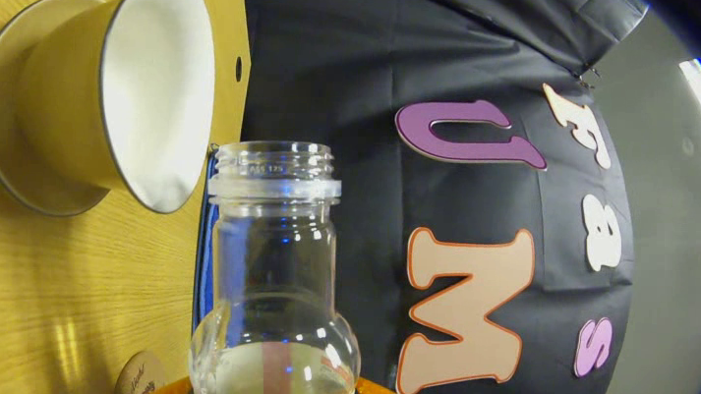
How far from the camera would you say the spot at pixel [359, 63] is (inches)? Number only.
29.0
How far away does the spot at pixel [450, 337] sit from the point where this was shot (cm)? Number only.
53.3
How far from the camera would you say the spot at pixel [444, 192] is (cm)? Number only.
63.9
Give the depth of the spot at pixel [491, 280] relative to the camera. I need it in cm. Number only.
58.6
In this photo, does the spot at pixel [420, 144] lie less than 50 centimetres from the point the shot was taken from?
nope
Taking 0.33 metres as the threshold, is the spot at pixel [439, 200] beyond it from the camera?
yep
